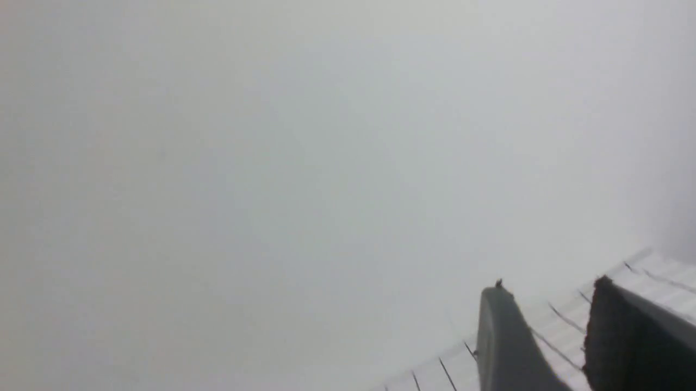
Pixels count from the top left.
Roughly how far is point [544, 162] from point [238, 169] in the actual scene? No need to be exact. Spell it out. three hundred thirty-eight millimetres
Tell me the distance between the camera and point [309, 128]. No need to be exact. Spell it out. four hundred eighty-one millimetres
What's the as-the-crow-flies distance from point [300, 195] to point [563, 185]? No need to be exact. Spell it out. three hundred nine millimetres
Point [178, 186] — depth? No need to be exact. Spell it out. four hundred sixty-five millimetres
How far from the camera would you say point [261, 274] is? No need to be exact. Spell it out. five hundred fifteen millimetres
which one is more distant point [300, 195] or point [563, 185] point [563, 185]
What's the camera depth reading for point [544, 162]? No need to be exact. Spell it out. five hundred sixty-three millimetres
